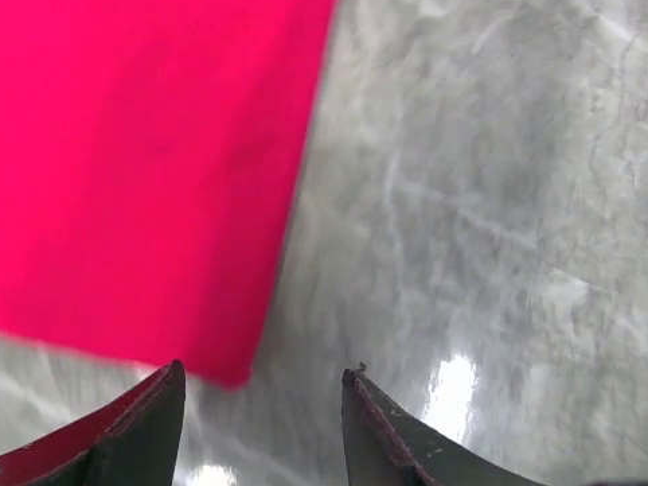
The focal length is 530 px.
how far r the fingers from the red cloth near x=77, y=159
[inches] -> roughly 3.6 in
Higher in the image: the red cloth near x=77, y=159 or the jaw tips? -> the red cloth near x=77, y=159
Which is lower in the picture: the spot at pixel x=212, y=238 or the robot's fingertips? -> the robot's fingertips
